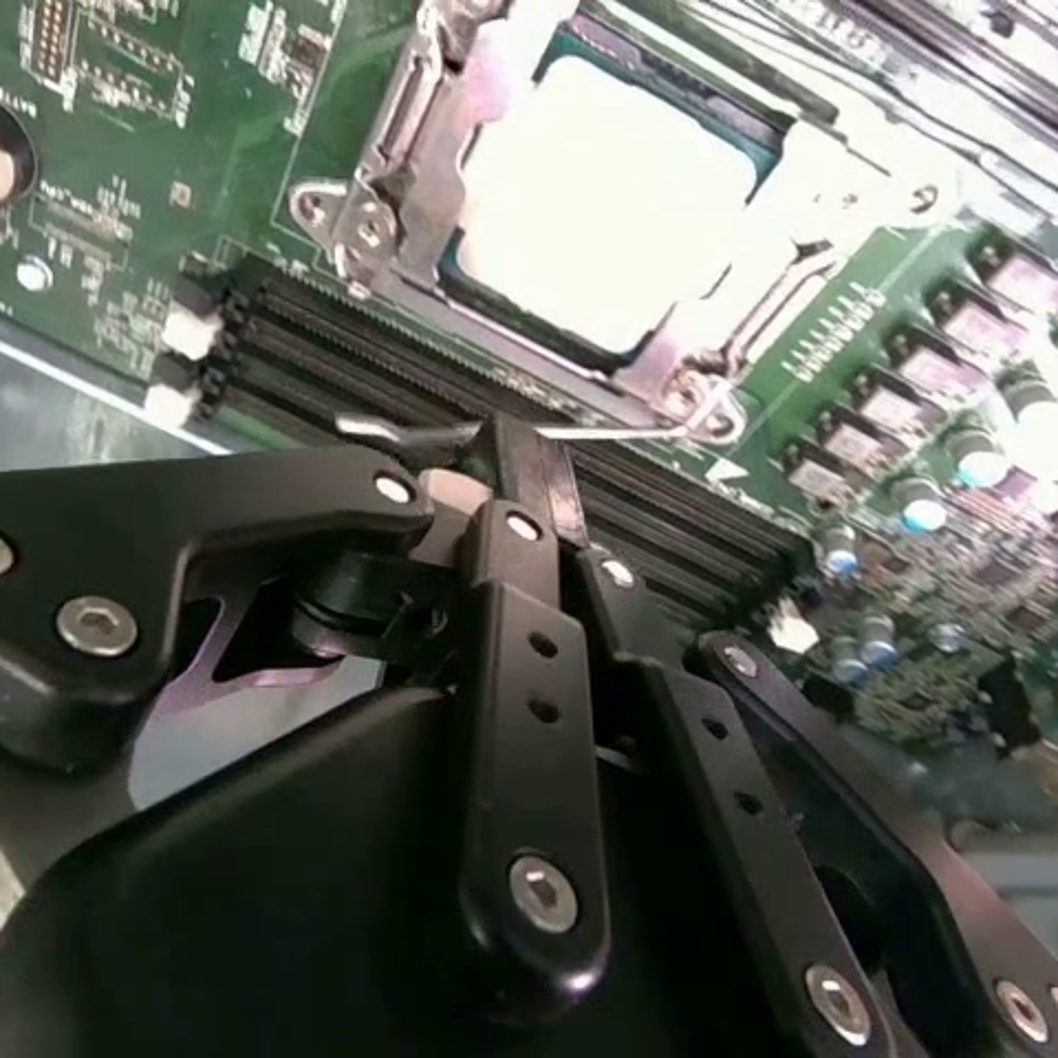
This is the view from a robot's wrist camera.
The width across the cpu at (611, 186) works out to 0.047 meters.
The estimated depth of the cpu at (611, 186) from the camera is 0.150 meters.
